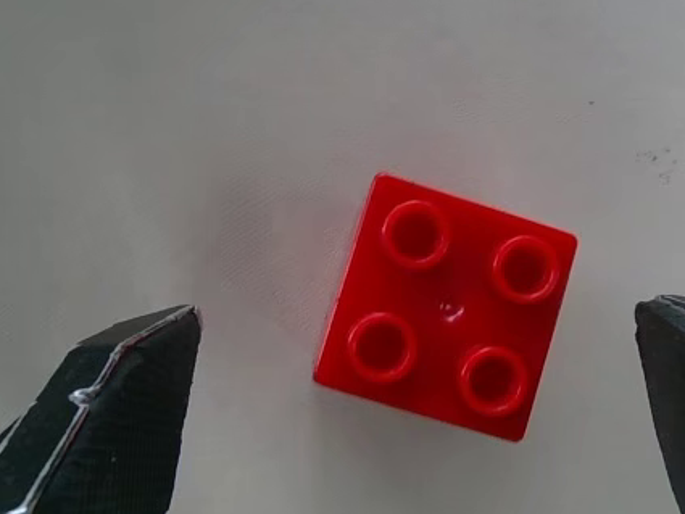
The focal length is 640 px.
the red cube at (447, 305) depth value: 3.9 in
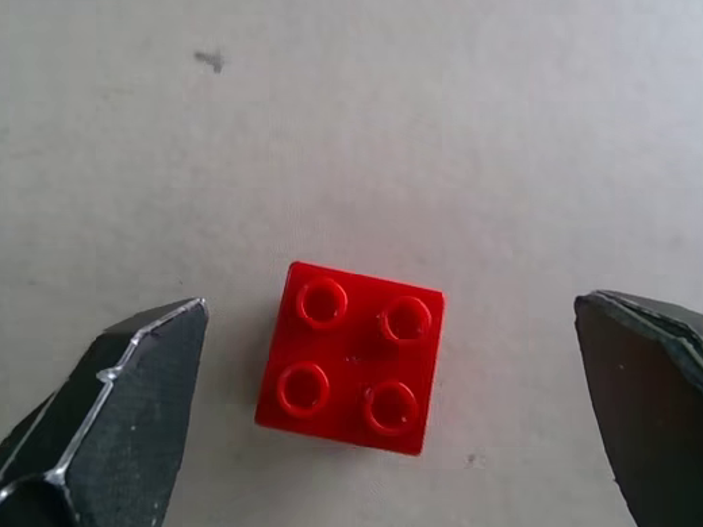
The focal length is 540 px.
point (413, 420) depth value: 3.9 in
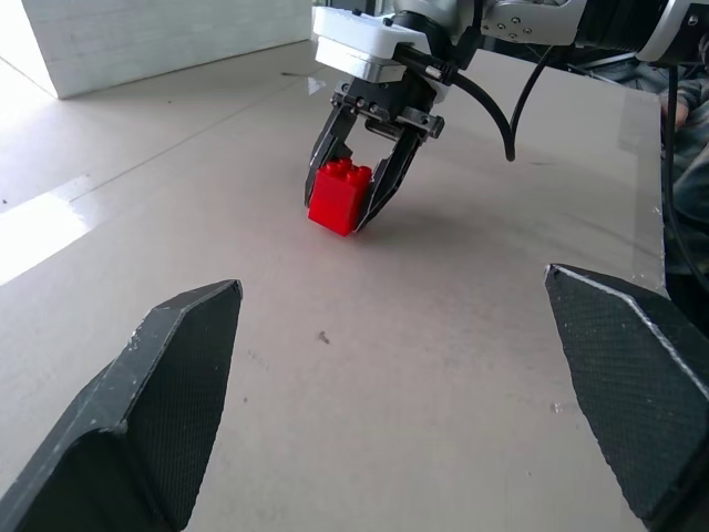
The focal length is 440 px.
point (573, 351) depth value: 3.6 in
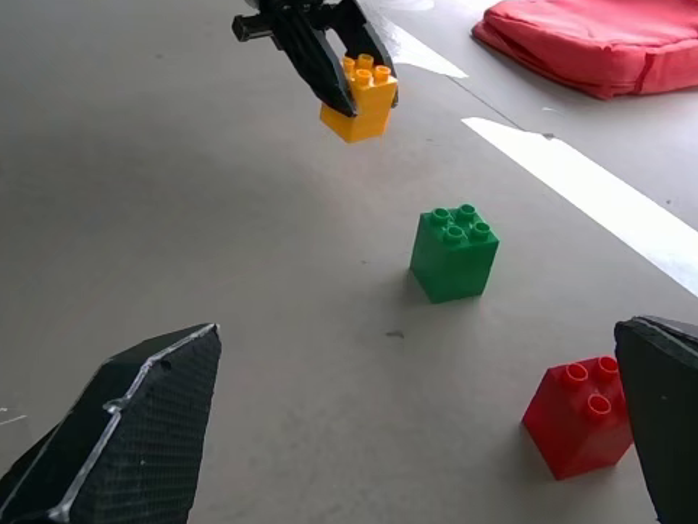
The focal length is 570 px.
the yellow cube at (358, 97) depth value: 12.3 in
